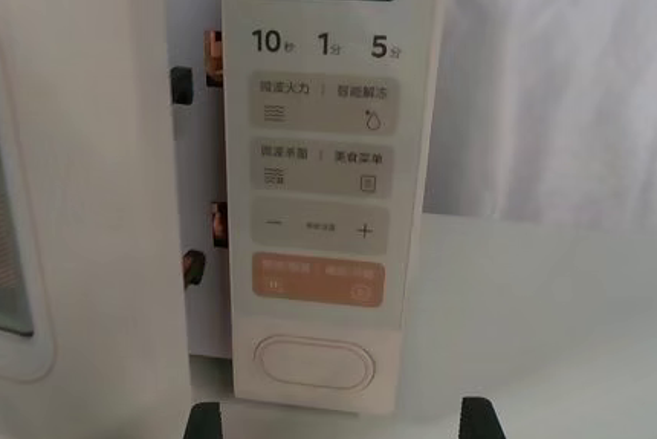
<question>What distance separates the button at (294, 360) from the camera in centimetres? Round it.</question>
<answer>Maybe 29 cm.</answer>
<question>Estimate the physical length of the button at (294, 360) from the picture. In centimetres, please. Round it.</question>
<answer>I'd put the button at (294, 360) at 6 cm.</answer>
